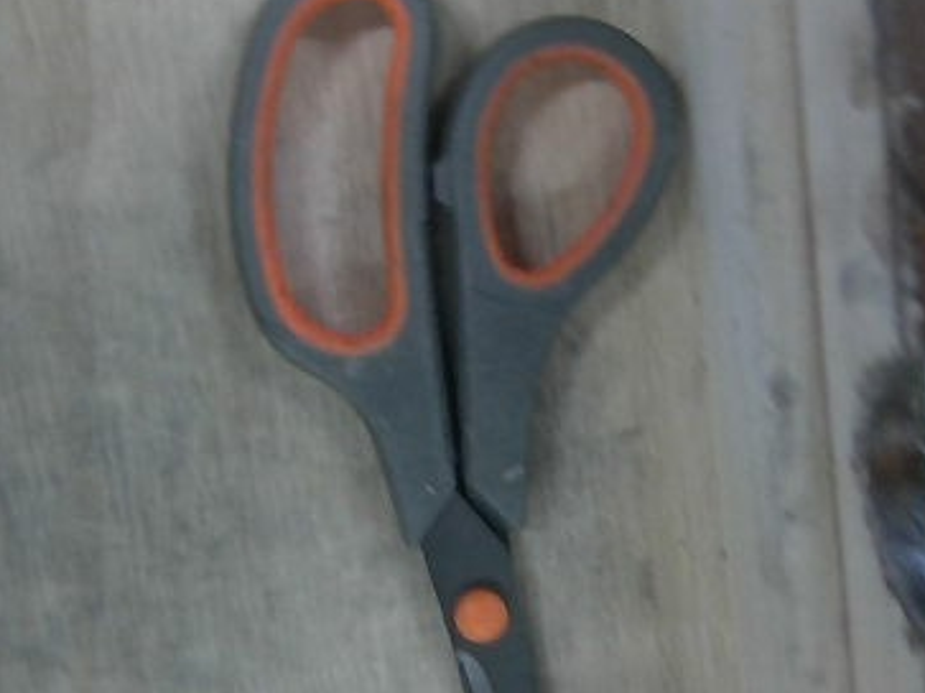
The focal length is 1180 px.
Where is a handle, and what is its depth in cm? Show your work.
Pixel: (383, 368)
Opposite edges: (238, 254), (424, 246)
Span in the image = sqrt((424 - 238)^2 + (254 - 246)^2) = 186 px
Real span ≈ 3.2 cm
Depth = focal length * real span / span in the image = 1180 * 3.2 / 186 = 20.3 cm
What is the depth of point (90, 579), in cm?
21.7
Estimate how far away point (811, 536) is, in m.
0.188
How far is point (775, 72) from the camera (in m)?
0.178
